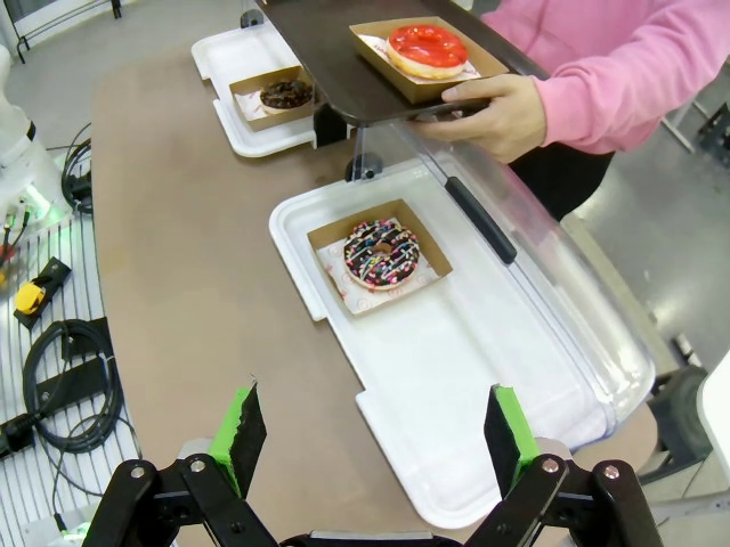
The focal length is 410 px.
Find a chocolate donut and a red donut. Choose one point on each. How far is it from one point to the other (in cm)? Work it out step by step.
Chocolate donut: at (381, 250), depth ≈ 50.4 cm
Red donut: at (424, 50), depth ≈ 39.2 cm
Gap across the image ≈ 21.4 cm
Depth gap = 50.4 - 39.2 = 11.2 cm
Distance = √(gap across the image² + depth gap²) = √(21.4² + 11.2²) = 24.2 cm
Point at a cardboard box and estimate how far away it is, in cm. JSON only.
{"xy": [424, 91], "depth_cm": 39.2}
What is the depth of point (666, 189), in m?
2.022
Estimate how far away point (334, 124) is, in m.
0.621
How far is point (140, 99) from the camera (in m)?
0.702
